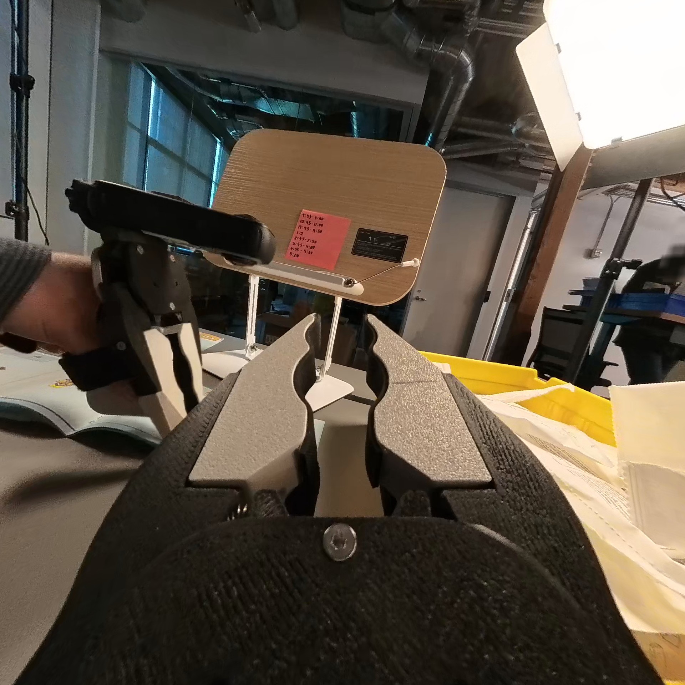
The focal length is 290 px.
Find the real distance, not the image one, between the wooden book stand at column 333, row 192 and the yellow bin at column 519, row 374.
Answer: ~0.353 m
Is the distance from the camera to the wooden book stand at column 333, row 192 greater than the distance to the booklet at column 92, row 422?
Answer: Yes
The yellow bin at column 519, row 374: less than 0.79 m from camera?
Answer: Yes
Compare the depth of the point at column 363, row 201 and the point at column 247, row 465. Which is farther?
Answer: The point at column 363, row 201 is further away.
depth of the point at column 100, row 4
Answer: Approximately 2.405 m.
